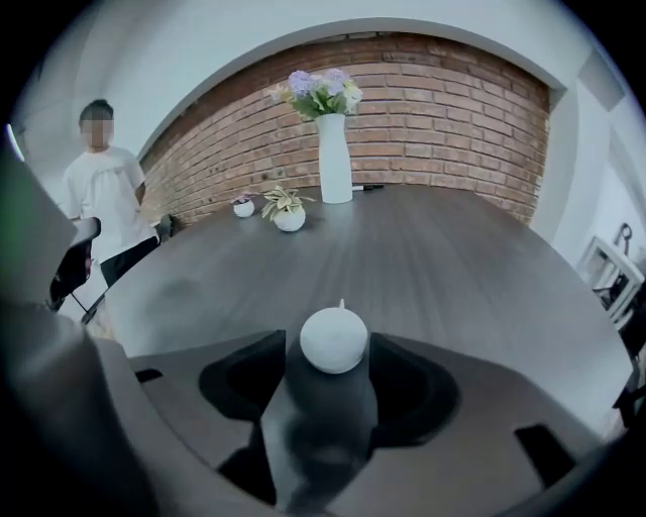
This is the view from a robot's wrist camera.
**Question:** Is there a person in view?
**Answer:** Yes, on the left.

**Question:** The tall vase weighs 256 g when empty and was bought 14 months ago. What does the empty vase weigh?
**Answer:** The empty vase weighs 256 g.

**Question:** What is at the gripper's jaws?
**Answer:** A round white object with a small pointed tip is between the gripper's jaws.

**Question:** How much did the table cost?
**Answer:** I can't tell the table's price from a photo.

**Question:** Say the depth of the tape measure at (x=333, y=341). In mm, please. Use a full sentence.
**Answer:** As far as I can tell, the tape measure at (x=333, y=341) is 92mm from the camera.

